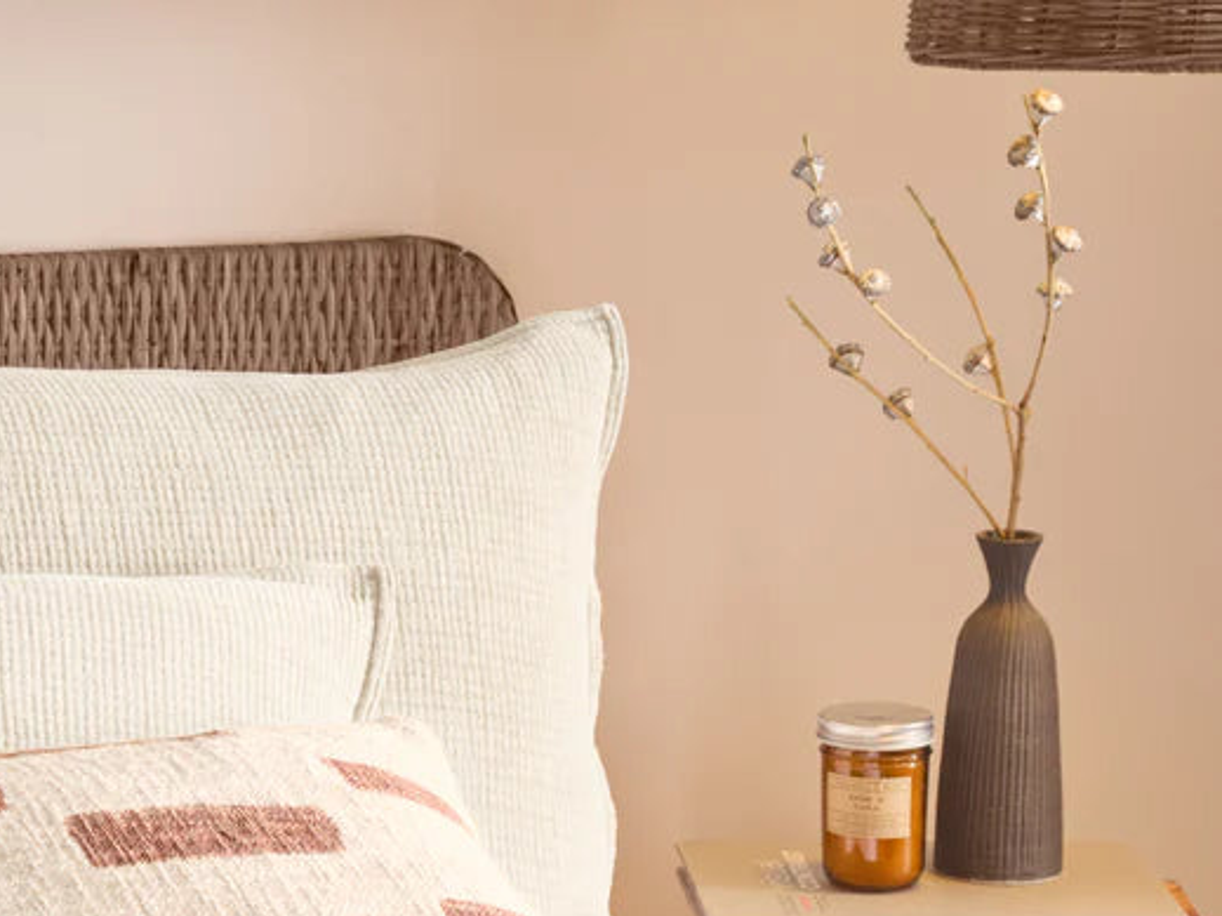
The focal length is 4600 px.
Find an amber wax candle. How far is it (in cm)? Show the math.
Position in the image: (874, 794)
Edge pixels: (874, 707), (874, 888)
Size in the image = 888 - 707 = 181 px
Real size ≈ 9.7 cm
Distance from the camera = focal length · real size / size in the image = 4600 · 9.7 / 181 = 246.5 cm
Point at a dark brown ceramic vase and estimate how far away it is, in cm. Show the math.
Position in the image: (1001, 733)
Edge pixels: (997, 879), (1020, 530)
Size in the image = √((1020 - 997)² + (879 - 530)²) = 350 px
Real size ≈ 18.7 cm
Distance from the camera = focal length · real size / size in the image = 4600 · 18.7 / 350 = 245.8 cm
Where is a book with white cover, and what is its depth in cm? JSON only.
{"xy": [933, 914], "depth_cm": 243.0}
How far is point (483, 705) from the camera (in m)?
2.205
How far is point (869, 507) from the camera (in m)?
2.661
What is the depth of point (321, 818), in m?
1.923
